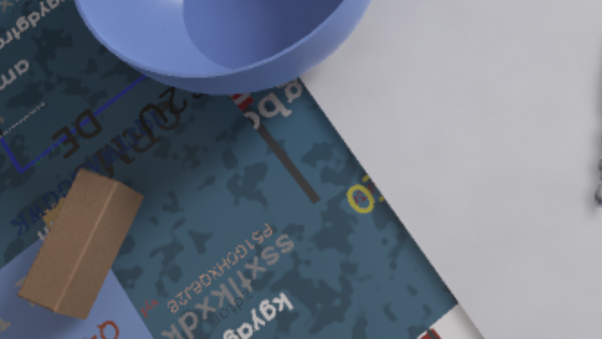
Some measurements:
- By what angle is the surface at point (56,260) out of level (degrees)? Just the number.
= 0
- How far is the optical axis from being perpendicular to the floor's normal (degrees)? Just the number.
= 66
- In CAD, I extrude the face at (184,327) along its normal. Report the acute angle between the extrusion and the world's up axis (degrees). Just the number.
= 0
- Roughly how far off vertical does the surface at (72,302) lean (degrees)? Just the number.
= 0
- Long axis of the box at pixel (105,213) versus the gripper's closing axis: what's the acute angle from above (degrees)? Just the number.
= 69
